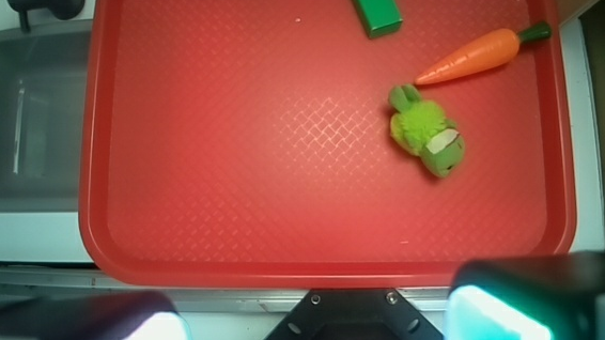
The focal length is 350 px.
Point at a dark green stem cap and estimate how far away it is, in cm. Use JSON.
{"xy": [534, 33], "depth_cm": 29.7}
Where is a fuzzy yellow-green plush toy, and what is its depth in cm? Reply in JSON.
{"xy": [425, 133], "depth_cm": 27.5}
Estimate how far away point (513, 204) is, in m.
0.301
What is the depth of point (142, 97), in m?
0.303
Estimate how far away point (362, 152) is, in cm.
30.2
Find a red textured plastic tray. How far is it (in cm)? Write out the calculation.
Position in the image: (106, 139)
Edges: (86, 113), (567, 113)
Apparent size = 567 − 86 = 481 px
Physical size ≈ 41.4 cm
Depth = focal length × physical size ÷ apparent size = 350 × 41.4 ÷ 481 = 30.1 cm
